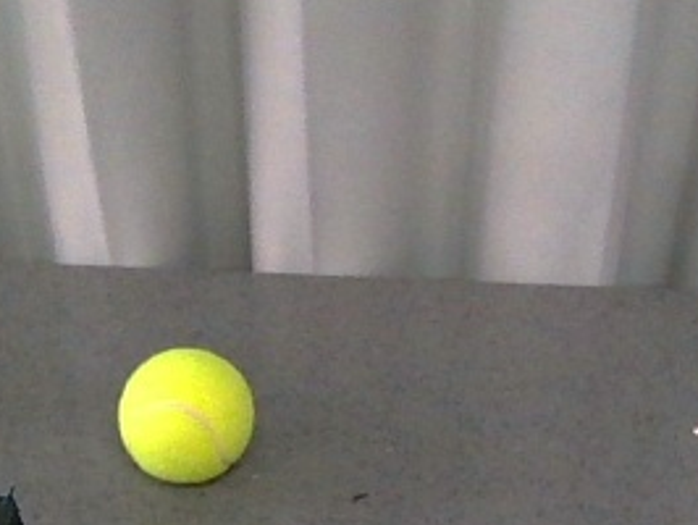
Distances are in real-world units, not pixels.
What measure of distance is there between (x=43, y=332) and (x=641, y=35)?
415mm

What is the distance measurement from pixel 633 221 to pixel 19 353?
0.417 meters

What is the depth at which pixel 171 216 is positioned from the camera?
73.4cm

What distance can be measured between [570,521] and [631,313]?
8.52 inches

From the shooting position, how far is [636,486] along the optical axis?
20.86 inches

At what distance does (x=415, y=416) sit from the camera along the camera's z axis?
58.3 cm

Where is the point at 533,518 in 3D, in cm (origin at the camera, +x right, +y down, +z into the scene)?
(9.1, 12.6, 50.9)

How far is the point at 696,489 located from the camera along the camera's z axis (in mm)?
529

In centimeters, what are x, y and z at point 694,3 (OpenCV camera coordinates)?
(21.6, -16.2, 65.6)

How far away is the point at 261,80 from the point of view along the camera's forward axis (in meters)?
0.670

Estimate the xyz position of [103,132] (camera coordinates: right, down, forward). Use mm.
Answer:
(-160, -84, 686)

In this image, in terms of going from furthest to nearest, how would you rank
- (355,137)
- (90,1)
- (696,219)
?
1. (696,219)
2. (355,137)
3. (90,1)

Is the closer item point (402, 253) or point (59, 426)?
point (59, 426)

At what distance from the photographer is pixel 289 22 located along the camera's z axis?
64.5 centimetres

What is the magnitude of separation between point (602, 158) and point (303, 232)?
0.206 meters

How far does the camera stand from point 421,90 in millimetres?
689

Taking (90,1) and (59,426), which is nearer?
(59,426)

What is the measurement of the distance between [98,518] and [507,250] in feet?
1.163

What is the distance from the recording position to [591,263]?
72.7cm

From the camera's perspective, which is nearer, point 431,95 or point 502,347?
point 502,347

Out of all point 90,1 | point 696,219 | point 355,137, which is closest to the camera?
point 90,1

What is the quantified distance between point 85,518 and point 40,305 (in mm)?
214

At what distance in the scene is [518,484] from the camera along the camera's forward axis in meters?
0.530
